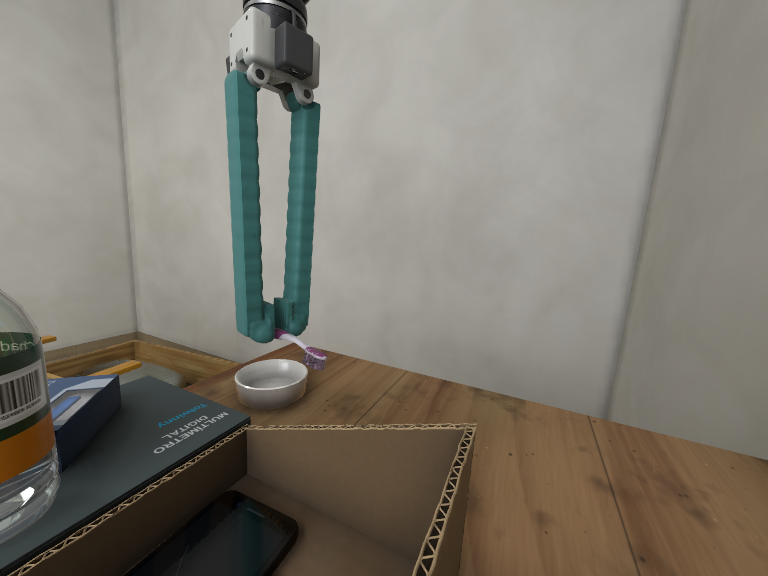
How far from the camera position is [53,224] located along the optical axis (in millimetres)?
2018

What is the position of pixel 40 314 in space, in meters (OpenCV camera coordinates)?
(-2.218, 0.171, 2.015)

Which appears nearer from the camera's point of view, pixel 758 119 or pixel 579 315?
pixel 758 119

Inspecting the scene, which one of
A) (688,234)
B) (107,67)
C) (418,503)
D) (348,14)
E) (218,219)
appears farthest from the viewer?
(107,67)

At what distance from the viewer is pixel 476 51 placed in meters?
1.233

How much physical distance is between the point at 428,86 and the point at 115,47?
2395 mm

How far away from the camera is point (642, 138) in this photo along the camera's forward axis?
3.453 feet

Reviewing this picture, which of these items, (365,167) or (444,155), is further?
(365,167)

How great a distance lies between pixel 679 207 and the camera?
82.4 centimetres

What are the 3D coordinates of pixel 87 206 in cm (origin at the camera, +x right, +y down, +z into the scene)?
(-205.2, -56.4, 216.0)

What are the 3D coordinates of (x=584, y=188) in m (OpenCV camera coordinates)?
(0.732, -0.363, 1.139)

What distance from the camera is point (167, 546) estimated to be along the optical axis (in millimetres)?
190

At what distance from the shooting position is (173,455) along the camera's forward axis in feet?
0.721

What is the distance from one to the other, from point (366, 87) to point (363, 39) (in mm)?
206

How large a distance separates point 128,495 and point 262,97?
1982 millimetres

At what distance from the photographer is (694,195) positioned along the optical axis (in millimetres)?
753

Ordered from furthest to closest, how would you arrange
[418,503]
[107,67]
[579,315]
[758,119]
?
1. [107,67]
2. [579,315]
3. [758,119]
4. [418,503]

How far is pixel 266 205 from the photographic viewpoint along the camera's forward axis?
1.792 meters

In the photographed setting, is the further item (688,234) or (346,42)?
(346,42)

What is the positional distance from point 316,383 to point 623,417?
1.096 m

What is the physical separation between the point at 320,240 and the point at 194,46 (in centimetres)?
145.5

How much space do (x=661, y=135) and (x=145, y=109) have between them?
287.8cm

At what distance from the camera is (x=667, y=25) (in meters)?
0.992
